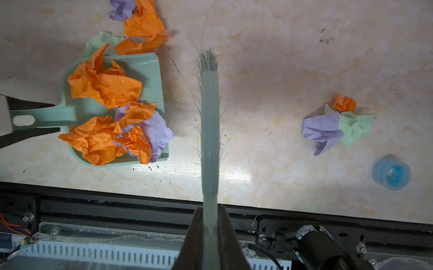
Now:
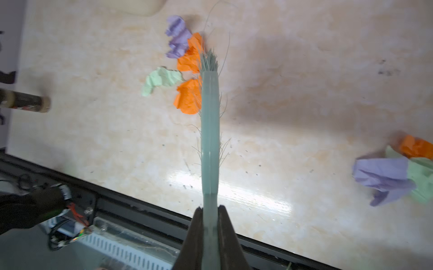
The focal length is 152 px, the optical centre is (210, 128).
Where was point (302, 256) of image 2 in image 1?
[265, 208]
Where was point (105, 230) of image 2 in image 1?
[56, 234]
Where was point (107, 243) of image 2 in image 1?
[62, 247]
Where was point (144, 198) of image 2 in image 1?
[104, 189]
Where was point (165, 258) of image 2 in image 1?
[137, 244]
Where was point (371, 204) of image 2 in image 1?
[314, 154]
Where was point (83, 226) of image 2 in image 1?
[24, 236]
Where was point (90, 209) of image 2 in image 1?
[31, 215]
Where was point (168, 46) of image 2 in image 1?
[109, 5]
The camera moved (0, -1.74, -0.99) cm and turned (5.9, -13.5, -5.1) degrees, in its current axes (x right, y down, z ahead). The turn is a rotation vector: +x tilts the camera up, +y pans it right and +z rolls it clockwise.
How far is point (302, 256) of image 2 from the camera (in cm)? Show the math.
Match in image 1: (265, 208)
Lens distortion: small, but non-square pixels can throw off triangulation
Depth by eye ≈ 25.0 cm
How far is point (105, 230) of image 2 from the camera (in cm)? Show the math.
Match in image 1: (56, 234)
Lens distortion: small, but non-square pixels can throw off triangulation
Depth by eye ≈ 33.7 cm
